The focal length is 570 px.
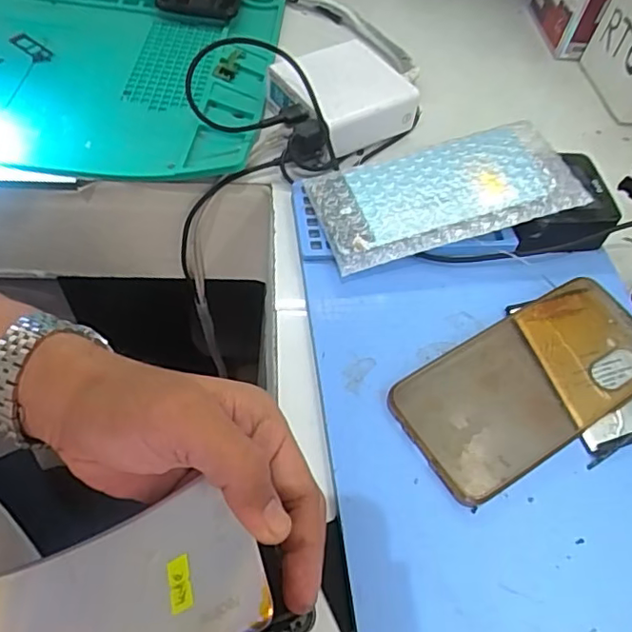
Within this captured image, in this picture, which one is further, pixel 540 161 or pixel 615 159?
pixel 615 159

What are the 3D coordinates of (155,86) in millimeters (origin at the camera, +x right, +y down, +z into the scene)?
(-132, -190, 472)

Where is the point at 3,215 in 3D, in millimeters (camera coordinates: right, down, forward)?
(-238, -76, 436)

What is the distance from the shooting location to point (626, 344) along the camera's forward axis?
35.8cm

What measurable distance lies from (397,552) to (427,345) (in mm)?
123

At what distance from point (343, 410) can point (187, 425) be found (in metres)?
0.12

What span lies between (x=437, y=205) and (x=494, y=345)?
3.91 inches

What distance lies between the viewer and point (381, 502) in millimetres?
294

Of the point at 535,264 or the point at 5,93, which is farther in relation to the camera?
the point at 5,93

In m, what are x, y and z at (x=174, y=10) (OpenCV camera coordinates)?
(-0.128, -0.275, 0.517)

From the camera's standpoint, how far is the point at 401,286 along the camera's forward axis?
14.80 inches

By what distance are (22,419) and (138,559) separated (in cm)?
8.7

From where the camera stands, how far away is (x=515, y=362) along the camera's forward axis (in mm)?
346

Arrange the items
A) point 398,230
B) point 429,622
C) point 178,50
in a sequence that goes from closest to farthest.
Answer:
point 429,622
point 398,230
point 178,50

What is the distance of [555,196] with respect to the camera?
380mm

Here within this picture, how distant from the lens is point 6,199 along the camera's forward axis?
42.3cm

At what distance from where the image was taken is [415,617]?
0.879ft

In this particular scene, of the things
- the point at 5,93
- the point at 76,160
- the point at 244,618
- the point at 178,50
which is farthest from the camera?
the point at 178,50

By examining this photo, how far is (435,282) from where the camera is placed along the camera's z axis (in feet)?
1.25

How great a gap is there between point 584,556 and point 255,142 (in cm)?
33.4

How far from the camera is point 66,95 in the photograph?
0.46 meters

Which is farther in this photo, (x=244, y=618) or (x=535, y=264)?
(x=535, y=264)

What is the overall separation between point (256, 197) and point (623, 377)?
0.28 meters
